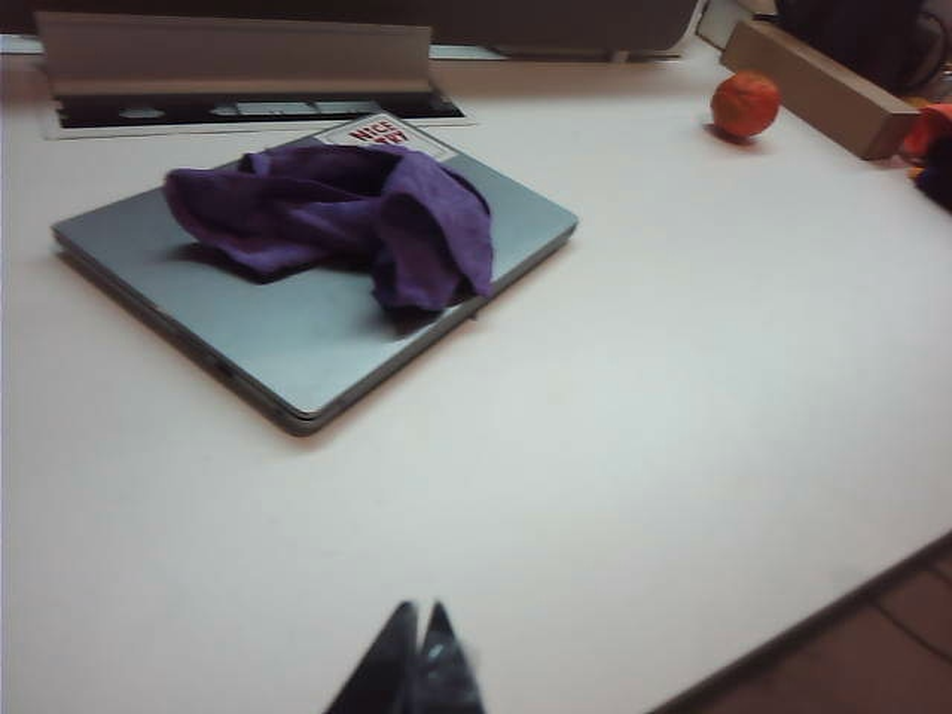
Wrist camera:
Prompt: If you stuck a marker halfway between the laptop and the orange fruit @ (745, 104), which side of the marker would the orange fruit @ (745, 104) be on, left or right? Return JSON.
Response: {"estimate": "right"}

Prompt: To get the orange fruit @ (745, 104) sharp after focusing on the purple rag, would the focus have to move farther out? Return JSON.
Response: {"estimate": "yes"}

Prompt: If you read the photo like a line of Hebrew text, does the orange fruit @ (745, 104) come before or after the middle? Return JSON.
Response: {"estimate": "before"}

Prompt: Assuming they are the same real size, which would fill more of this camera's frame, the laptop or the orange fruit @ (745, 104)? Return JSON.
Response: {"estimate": "the laptop"}

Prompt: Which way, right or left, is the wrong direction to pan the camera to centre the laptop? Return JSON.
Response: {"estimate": "right"}

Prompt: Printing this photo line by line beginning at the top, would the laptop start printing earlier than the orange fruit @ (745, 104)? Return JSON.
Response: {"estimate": "no"}

